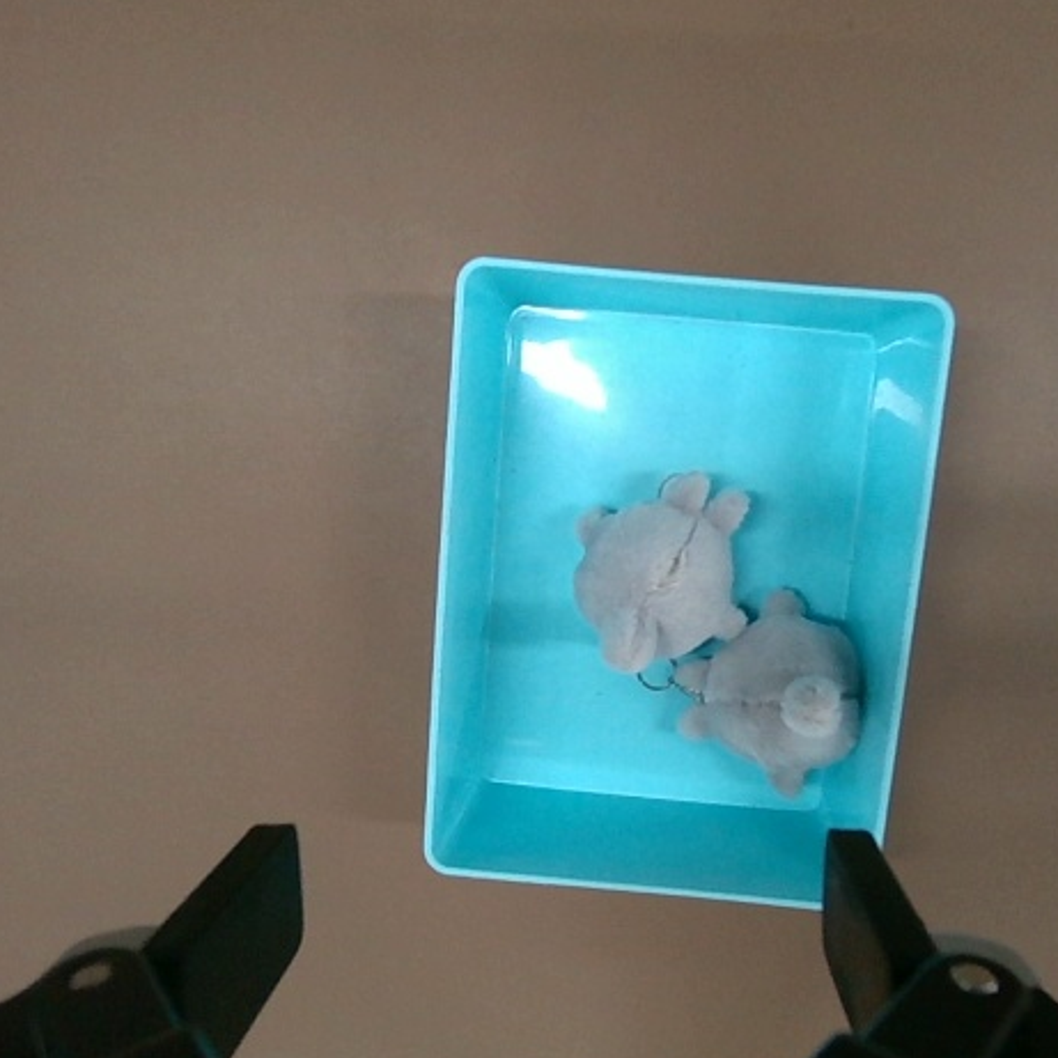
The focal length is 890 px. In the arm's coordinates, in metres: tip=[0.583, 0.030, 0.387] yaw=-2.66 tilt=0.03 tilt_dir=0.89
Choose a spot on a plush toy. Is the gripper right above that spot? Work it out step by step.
Plush toy: at (652, 579)
Spot straight below the gripper: (618, 596)
Gap right in the picture ≈ 0.019 m
Gap up in the picture ≈ 0.009 m
Picture right, in the arm's axes = (cos(yaw), sin(yaw)) = (cos(-2.66), sin(-2.66)) = (-0.886, -0.463)
Picture up, in the arm's axes = (-sin(yaw), cos(yaw)) = (0.463, -0.886)
Move = gap right × picture right + gap up × picture up = 0.019 × (-0.886, -0.463) + 0.009 × (0.463, -0.886) = (-0.013, -0.017) m
Goal = tip + move = (0.583, 0.030) + (-0.013, -0.017) = (0.570, 0.013) m
Length of the move = √((-0.013)² + (-0.017)²) = 0.021 m
Lined up (within 0.02 m)? 0.021 ≥ 0.02, so no
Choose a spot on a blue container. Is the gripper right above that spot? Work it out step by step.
Blue container: at (602, 384)
Spot straight below the gripper: (618, 596)
Gap right in the picture ≈ -0.009 m
Gap up in the picture ≈ 0.121 m
Picture right, in the arm's axes = (cos(yaw), sin(yaw)) = (cos(-2.66), sin(-2.66)) = (-0.886, -0.463)
Picture up, in the arm's axes = (-sin(yaw), cos(yaw)) = (0.463, -0.886)
Move = gap right × picture right + gap up × picture up = -0.009 × (-0.886, -0.463) + 0.121 × (0.463, -0.886) = (0.064, -0.103) m
Goal = tip + move = (0.583, 0.030) + (0.064, -0.103) = (0.647, -0.073) m
Length of the move = √(0.064² + (-0.103)²) = 0.121 m
Lined up (within 0.02 m)? 0.121 ≥ 0.02, so no
